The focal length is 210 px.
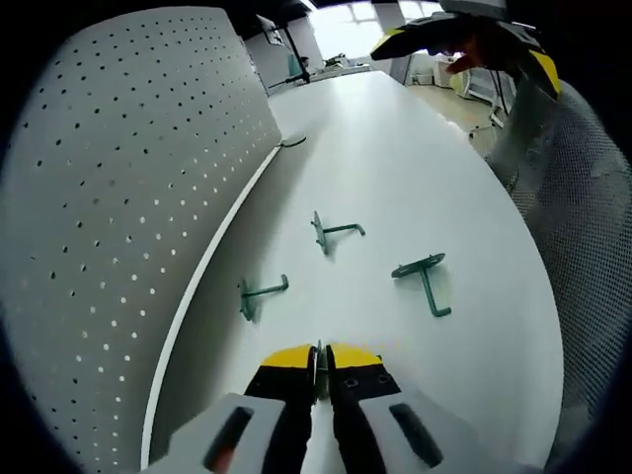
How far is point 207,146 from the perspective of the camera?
229 mm

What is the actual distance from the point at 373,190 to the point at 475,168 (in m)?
0.151

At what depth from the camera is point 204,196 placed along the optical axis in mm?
233

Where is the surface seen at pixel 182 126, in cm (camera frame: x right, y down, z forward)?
(-16.5, -14.4, 18.3)

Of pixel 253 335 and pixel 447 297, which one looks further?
pixel 253 335

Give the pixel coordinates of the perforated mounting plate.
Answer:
(109, 197)

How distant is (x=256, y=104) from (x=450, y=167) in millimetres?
352

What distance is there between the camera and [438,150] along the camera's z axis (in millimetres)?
249

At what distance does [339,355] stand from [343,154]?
0.295 meters

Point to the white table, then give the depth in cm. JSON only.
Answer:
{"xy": [395, 158], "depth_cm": 26.1}

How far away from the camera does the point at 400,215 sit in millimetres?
193

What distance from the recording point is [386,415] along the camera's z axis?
44 millimetres

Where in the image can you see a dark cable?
[294,146]

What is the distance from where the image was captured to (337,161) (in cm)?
29.6

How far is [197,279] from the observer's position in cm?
21.9

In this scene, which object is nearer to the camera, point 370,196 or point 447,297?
point 447,297

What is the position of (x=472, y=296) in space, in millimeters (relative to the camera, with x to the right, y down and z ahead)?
(116, 38, 123)

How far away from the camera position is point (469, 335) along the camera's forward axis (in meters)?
0.107

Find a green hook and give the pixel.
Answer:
(318, 345)

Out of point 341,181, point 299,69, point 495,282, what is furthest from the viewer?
point 299,69

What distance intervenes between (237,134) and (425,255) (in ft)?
1.024
